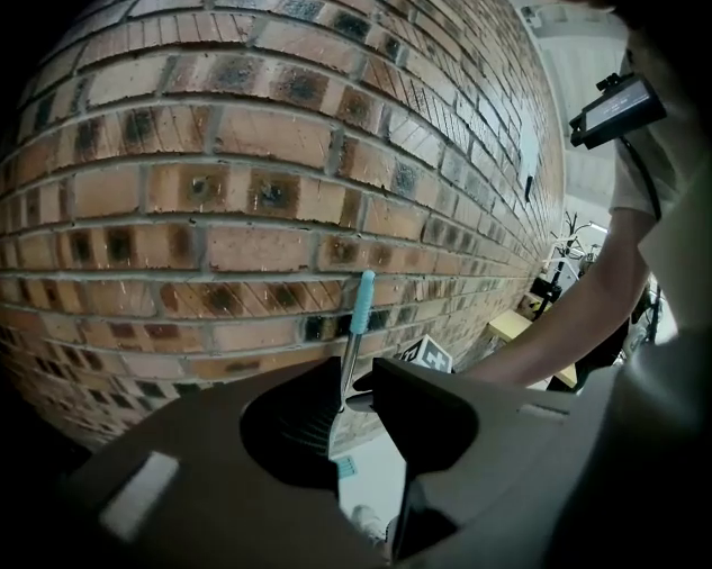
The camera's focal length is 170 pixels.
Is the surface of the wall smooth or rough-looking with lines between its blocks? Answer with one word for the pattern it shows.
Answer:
Brickwork
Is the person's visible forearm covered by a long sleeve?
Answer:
No, it's bare.
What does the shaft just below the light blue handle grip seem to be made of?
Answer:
Shiny metal
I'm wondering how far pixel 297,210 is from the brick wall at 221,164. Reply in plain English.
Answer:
About 9.0 cm.
